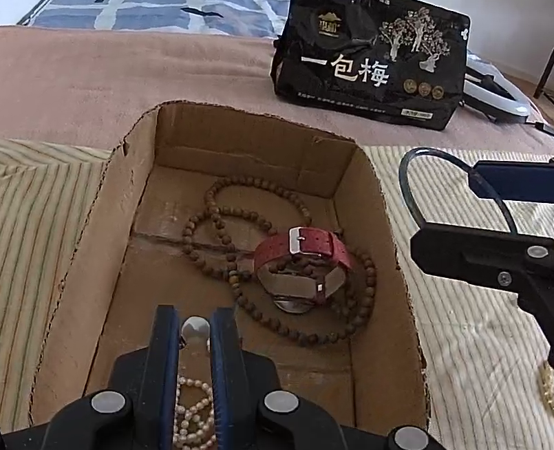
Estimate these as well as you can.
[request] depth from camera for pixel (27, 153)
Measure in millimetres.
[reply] 308 millimetres, roughly.
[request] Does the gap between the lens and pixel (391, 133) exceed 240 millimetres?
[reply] yep
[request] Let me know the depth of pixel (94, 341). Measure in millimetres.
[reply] I'd say 212 millimetres.
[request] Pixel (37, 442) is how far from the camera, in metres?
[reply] Pixel (37, 442) sits about 0.061 metres away.
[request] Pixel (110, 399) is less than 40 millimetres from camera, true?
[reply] nope
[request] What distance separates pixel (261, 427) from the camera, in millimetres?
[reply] About 73 millimetres from the camera.
